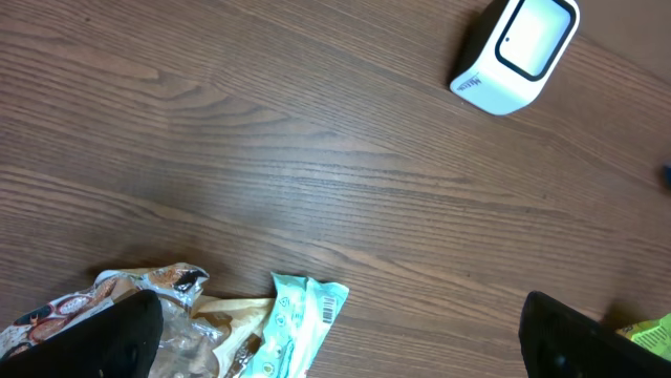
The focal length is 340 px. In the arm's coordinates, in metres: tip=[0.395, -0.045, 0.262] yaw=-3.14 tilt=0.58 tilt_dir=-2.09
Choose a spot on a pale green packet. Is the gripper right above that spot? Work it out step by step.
Pale green packet: pixel (310, 300)
Where the gripper would land: (255, 230)
Offset right in the picture ~ 0.050 m
Offset up in the picture ~ -0.065 m
Picture right, in the arm's axes = (cos(yaw), sin(yaw)) = (cos(-3.14), sin(-3.14)) = (-1.000, -0.002)
Picture up, in the arm's axes = (-sin(yaw), cos(yaw)) = (0.002, -1.000)
Move = offset right * picture right + offset up * picture up = 0.050 * (-1.000, -0.002) + (-0.065) * (0.002, -1.000) = (-0.050, 0.065) m
Target = tip + move = (0.395, -0.045) + (-0.050, 0.065) = (0.345, 0.020) m
Distance to move = sqrt((-0.050)**2 + 0.065**2) = 0.082 m
Lined up (within 0.02 m)? 0.082 >= 0.02, so no
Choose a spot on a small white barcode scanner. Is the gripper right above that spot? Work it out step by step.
Small white barcode scanner: pixel (522, 30)
Where the gripper would land: (255, 230)
Offset right in the picture ~ 0.268 m
Offset up in the picture ~ 0.216 m
Picture right, in the arm's axes = (cos(yaw), sin(yaw)) = (cos(-3.14), sin(-3.14)) = (-1.000, -0.002)
Picture up, in the arm's axes = (-sin(yaw), cos(yaw)) = (0.002, -1.000)
Move = offset right * picture right + offset up * picture up = 0.268 * (-1.000, -0.002) + 0.216 * (0.002, -1.000) = (-0.268, -0.217) m
Target = tip + move = (0.395, -0.045) + (-0.268, -0.217) = (0.127, -0.262) m
Distance to move = sqrt((-0.268)**2 + (-0.217)**2) = 0.345 m
Lined up (within 0.02 m)? 0.345 >= 0.02, so no
